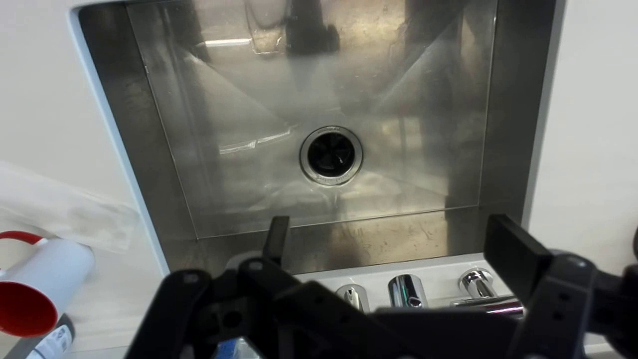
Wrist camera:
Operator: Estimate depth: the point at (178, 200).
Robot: 69.1 cm
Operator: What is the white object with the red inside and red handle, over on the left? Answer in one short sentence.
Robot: It is a mug lying on its side.
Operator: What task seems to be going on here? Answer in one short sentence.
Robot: The open gripper is over a kitchen sink area and holds nothing visible, so the exact task isn't clear yet.
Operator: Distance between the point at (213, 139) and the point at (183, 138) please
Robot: 5.3 cm
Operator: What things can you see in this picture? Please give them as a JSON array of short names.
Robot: ["metal sink", "sink drain", "white countertop", "mug", "chrome fixtures", "black gripper"]
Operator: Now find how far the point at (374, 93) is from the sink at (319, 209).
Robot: 25.2 cm
